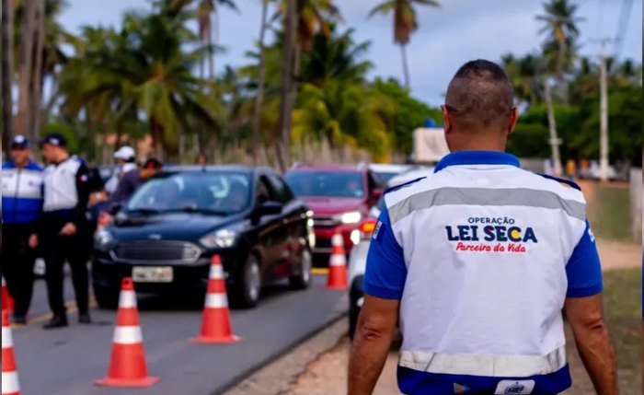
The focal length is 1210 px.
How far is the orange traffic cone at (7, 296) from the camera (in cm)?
1175.8
